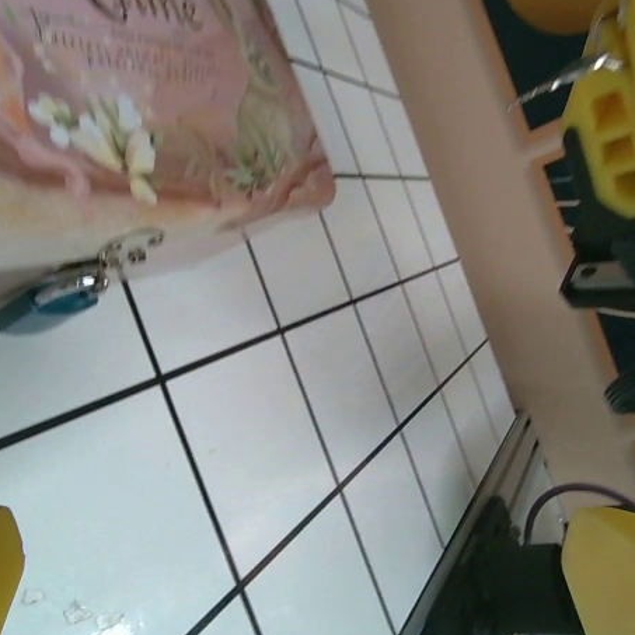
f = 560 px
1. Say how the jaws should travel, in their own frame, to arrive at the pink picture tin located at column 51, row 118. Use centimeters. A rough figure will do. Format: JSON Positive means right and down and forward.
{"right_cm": -6, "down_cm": -6, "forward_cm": 7}
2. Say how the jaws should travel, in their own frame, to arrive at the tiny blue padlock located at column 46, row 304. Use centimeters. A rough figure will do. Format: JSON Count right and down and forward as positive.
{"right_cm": -8, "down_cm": 0, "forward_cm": 9}
